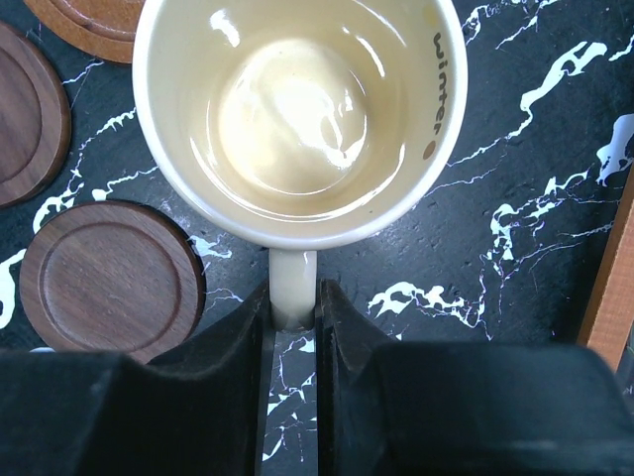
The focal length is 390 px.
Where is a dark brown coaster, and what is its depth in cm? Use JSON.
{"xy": [111, 275], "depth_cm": 19.5}
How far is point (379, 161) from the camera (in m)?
0.130
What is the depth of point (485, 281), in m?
0.216
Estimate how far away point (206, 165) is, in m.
0.121
